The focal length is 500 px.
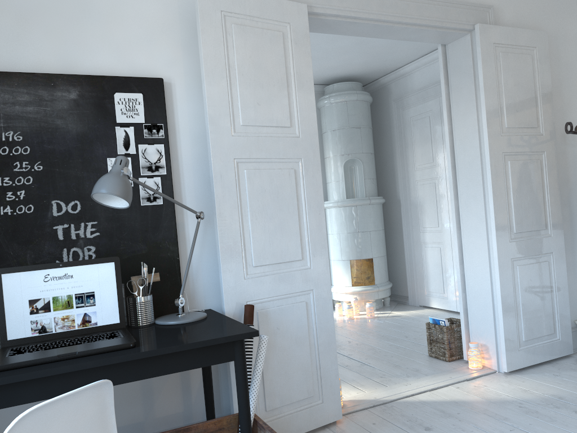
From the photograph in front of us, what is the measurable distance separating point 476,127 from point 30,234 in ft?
9.16

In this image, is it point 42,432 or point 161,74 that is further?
point 161,74

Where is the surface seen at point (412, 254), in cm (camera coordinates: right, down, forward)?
(148, 34, 596)

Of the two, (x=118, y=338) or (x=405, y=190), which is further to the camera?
(x=405, y=190)

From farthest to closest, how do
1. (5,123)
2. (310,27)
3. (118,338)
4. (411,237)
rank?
(411,237), (310,27), (5,123), (118,338)

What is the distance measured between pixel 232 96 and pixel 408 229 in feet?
13.0

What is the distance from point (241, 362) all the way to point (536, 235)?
8.32 feet

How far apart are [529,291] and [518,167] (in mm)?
852

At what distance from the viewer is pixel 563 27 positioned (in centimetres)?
378

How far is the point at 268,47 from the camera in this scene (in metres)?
2.63

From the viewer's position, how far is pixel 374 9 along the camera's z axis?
3.02 metres

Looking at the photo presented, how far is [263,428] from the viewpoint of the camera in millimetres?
2151

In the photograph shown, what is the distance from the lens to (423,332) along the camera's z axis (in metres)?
4.68

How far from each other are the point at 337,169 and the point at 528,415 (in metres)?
3.74

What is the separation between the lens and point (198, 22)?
243 centimetres

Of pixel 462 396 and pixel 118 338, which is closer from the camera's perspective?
pixel 118 338

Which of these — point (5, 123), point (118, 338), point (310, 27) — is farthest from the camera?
point (310, 27)

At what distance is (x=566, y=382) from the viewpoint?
3.12 m

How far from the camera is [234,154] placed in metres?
2.49

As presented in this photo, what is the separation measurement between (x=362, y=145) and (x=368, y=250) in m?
1.24

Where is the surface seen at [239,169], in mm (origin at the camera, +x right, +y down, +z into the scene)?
(-248, -280, 2513)

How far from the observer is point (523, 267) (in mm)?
3420

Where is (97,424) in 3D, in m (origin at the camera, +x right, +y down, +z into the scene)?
(-0.47, 0.48, 1.22)
